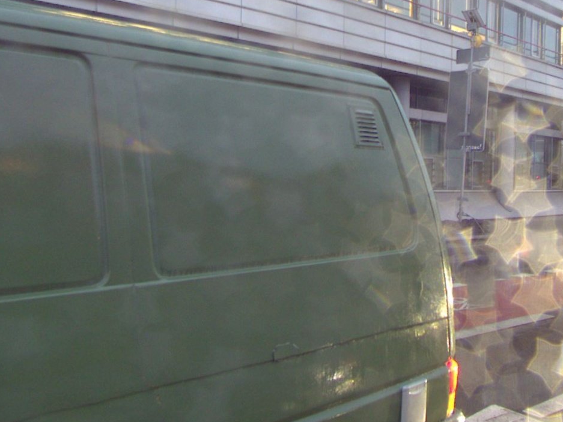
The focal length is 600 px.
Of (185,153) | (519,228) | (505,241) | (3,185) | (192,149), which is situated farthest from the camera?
(519,228)

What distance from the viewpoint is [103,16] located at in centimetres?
153

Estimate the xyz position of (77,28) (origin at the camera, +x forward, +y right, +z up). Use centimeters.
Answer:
(141, -47, 41)

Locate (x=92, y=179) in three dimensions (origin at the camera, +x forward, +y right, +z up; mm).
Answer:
(1270, -386, 65)

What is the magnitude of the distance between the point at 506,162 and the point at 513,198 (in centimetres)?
129

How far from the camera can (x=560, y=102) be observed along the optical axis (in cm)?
2186

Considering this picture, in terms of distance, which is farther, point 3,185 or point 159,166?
point 159,166

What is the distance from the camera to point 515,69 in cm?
1954

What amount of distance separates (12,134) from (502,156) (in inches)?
837

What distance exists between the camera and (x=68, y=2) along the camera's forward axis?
1.46 metres

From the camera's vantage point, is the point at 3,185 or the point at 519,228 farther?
the point at 519,228

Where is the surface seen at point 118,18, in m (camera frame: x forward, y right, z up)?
(1.54, -0.41, 0.47)

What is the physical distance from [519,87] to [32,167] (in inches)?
825

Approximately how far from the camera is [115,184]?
145cm

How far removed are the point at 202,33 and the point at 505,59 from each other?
1941 cm

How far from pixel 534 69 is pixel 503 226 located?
5.96 metres

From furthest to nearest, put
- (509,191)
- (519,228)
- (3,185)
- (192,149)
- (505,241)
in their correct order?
(509,191), (519,228), (505,241), (192,149), (3,185)

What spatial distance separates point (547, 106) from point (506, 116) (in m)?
4.16

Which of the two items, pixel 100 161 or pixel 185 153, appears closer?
pixel 100 161

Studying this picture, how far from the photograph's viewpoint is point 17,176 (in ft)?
3.97

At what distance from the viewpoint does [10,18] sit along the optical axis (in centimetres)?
133

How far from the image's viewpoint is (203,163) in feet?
4.67

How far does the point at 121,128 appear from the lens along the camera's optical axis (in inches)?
59.1
